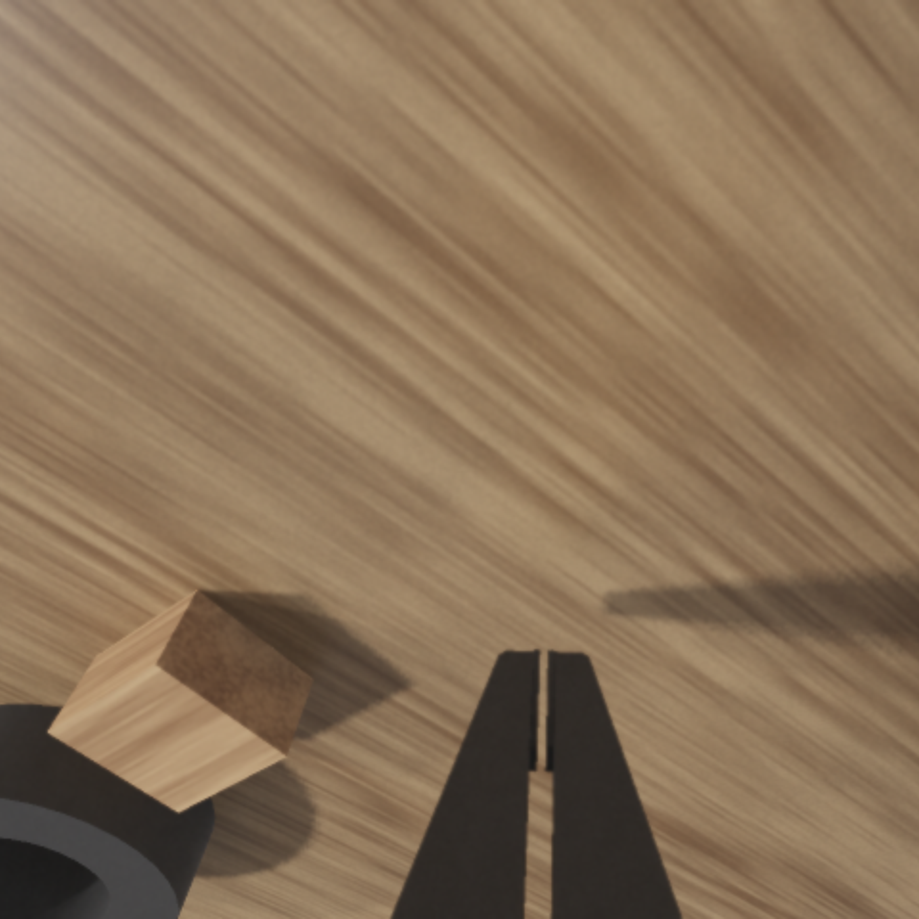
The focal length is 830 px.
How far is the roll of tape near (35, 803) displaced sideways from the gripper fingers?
left 8.7cm

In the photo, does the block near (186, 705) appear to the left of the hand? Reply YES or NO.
YES

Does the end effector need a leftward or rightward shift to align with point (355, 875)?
left

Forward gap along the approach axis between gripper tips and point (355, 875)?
1.7cm

